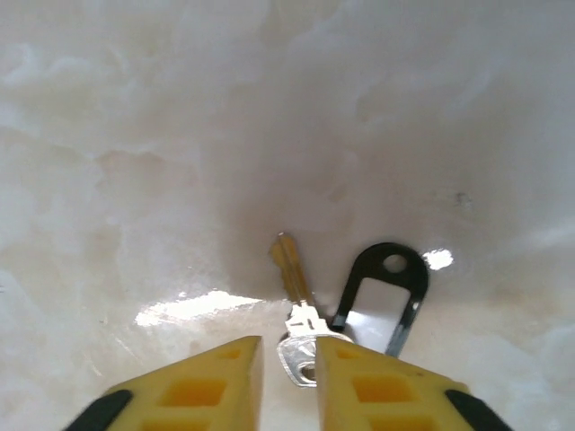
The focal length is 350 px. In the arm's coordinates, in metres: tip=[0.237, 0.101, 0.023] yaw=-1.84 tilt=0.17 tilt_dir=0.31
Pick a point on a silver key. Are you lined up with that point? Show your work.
Silver key: at (296, 274)
Going straight down, the gripper lands at: (294, 316)
Gap right in the image ≈ 0.001 m
Gap up in the image ≈ 0.015 m
Image right, in the arm's axes = (cos(yaw), sin(yaw)) = (cos(-1.84), sin(-1.84)) = (-0.266, -0.964)
Image up, in the arm's axes = (-sin(yaw), cos(yaw)) = (0.964, -0.266)
Move = gap right × image right + gap up × image up = 0.001 × (-0.266, -0.964) + 0.015 × (0.964, -0.266) = (0.014, -0.005) m
Target = tip + move = (0.237, 0.101) + (0.014, -0.005) = (0.251, 0.096) m
Length of the move = √(0.014² + (-0.005)²) = 0.015 m
Lined up (within 0.02 m)? 0.015 < 0.02, so yes
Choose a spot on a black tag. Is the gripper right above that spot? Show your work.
Black tag: at (381, 287)
Going straight down, the gripper lands at: (294, 316)
Gap right in the image ≈ 0.026 m
Gap up in the image ≈ 0.011 m
Image right, in the arm's axes = (cos(yaw), sin(yaw)) = (cos(-1.84), sin(-1.84)) = (-0.266, -0.964)
Image up, in the arm's axes = (-sin(yaw), cos(yaw)) = (0.964, -0.266)
Move = gap right × image right + gap up × image up = 0.026 × (-0.266, -0.964) + 0.011 × (0.964, -0.266) = (0.004, -0.028) m
Target = tip + move = (0.237, 0.101) + (0.004, -0.028) = (0.241, 0.073) m
Length of the move = √(0.004² + (-0.028)²) = 0.028 m
Lined up (within 0.02 m)? 0.028 ≥ 0.02, so no
